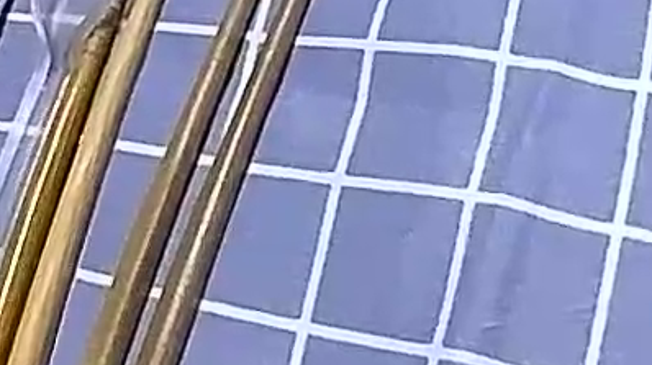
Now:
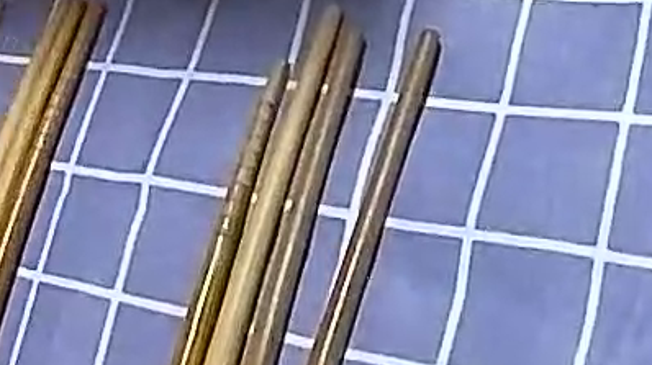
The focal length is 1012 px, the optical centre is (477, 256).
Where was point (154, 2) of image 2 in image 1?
out of view
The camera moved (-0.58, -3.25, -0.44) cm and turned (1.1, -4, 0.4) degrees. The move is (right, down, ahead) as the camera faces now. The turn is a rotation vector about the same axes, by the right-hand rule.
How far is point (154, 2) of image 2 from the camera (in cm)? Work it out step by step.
Match in image 1: out of view, so can't triangulate
Depth by eye ≈ 24.2 cm
